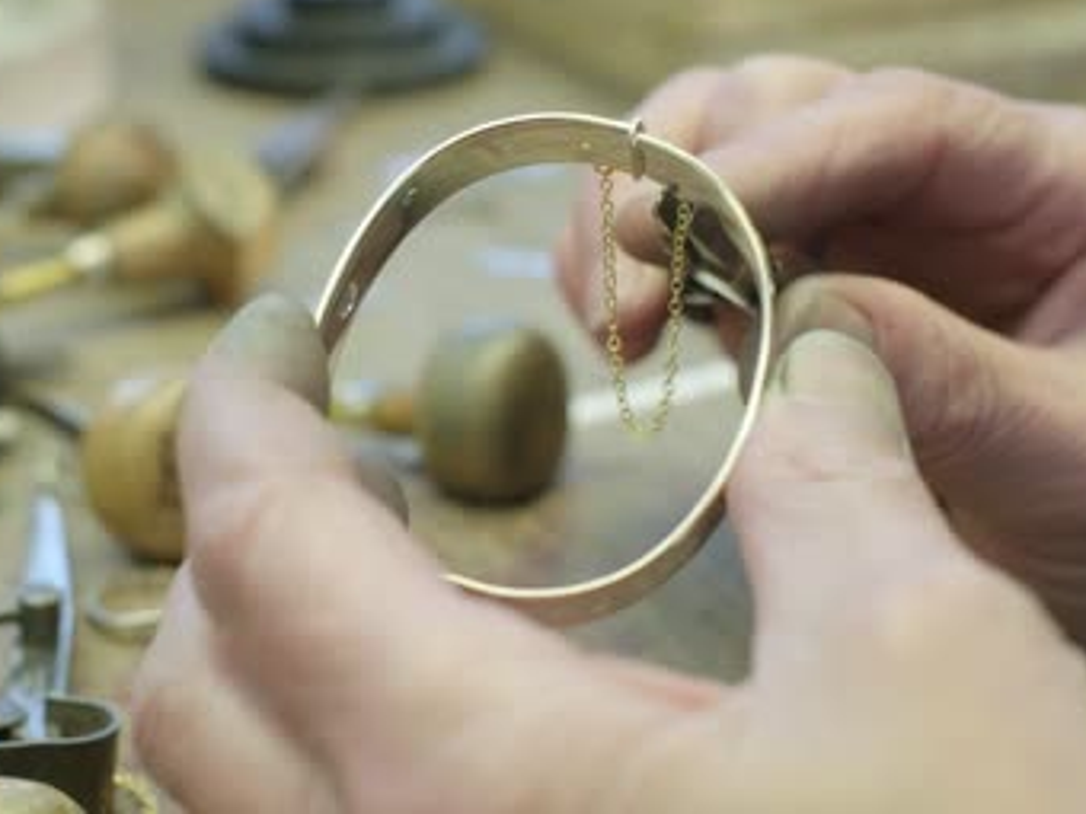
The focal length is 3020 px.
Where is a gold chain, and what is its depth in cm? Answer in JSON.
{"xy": [614, 308], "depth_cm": 48.1}
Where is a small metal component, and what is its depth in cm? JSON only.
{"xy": [710, 263], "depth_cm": 45.6}
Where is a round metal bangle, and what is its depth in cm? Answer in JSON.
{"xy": [586, 151], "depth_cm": 43.0}
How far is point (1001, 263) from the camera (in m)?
0.48
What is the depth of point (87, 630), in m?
0.48
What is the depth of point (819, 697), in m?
0.36
